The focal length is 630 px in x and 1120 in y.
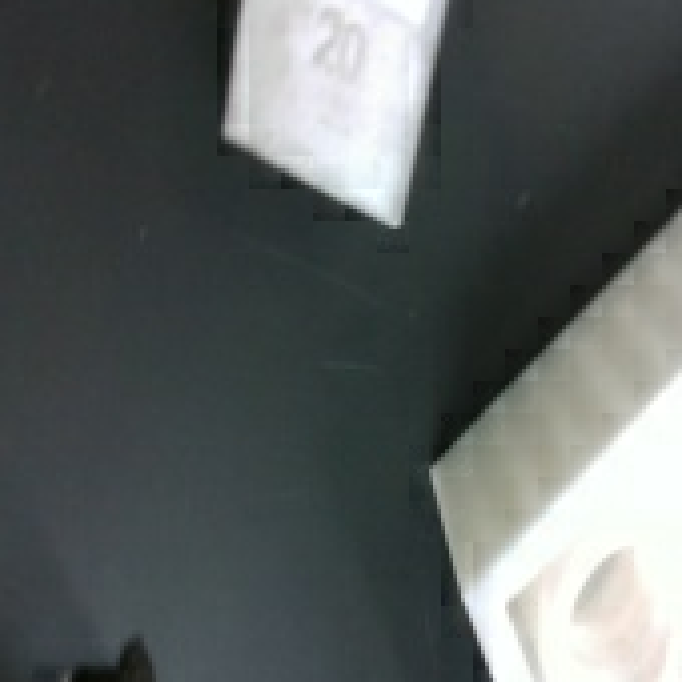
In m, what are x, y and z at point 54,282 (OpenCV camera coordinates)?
(-0.059, -0.007, 0.137)

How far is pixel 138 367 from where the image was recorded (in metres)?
0.142

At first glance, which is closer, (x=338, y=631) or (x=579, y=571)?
(x=579, y=571)

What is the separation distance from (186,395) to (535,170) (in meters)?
0.083

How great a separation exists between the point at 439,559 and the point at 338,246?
53mm

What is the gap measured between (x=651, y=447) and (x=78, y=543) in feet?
0.408

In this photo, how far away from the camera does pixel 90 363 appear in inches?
5.54

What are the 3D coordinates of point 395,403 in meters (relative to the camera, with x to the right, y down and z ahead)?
(0.013, 0.008, 0.149)

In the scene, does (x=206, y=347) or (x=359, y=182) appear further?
(x=206, y=347)

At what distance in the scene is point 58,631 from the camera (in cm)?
15.3

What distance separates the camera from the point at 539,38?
0.443 ft

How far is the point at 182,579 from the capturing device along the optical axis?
0.153 m

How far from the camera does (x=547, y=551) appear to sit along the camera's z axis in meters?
0.122

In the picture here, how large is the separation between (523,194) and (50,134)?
3.91 inches

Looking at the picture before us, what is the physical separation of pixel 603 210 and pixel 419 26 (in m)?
0.064

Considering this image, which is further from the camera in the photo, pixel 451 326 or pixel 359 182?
pixel 451 326

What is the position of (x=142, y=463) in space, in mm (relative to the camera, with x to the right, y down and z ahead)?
(-45, 16, 146)

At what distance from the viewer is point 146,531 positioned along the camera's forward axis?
150 mm

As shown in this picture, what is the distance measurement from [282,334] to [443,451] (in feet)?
0.138

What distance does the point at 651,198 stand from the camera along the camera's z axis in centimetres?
14.4

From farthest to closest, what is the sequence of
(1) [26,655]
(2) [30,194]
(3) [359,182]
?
(1) [26,655], (2) [30,194], (3) [359,182]

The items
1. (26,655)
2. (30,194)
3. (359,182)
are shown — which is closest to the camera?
(359,182)

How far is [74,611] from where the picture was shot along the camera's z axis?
0.499ft
